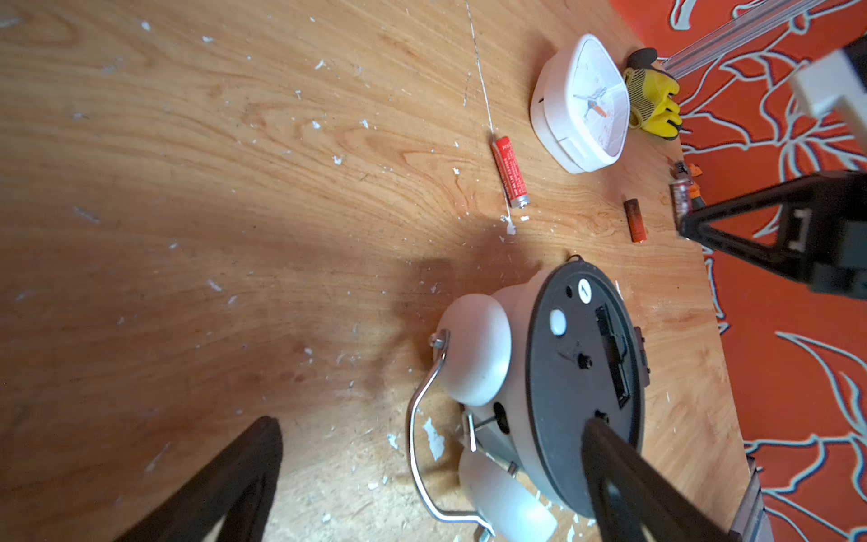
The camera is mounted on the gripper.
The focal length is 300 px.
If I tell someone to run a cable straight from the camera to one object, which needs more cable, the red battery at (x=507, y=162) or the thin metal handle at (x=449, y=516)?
The red battery
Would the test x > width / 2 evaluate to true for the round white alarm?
Yes
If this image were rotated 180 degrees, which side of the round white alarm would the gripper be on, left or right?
Right
